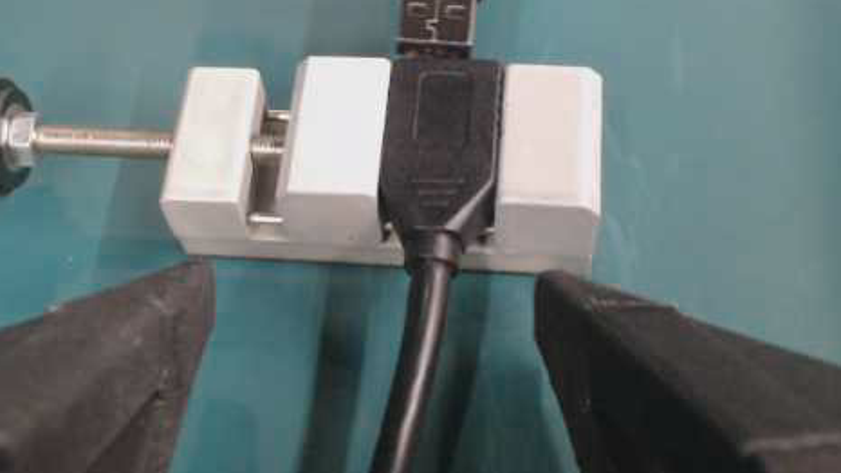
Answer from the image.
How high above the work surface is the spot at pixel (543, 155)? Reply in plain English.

It's 2 cm up.

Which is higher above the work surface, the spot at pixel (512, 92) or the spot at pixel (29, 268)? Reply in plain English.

The spot at pixel (512, 92) is higher.

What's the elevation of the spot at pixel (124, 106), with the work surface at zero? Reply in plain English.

It's 0 cm up.

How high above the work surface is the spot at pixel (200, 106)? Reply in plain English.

It's 2 cm up.

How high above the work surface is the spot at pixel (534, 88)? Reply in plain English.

Its height is 2 cm.

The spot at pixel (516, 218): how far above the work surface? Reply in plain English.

Its height is 2 cm.

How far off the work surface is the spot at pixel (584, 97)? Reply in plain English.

Its height is 2 cm.

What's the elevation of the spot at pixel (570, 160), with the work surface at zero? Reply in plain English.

Its height is 2 cm.

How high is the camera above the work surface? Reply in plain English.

It's 16 cm up.

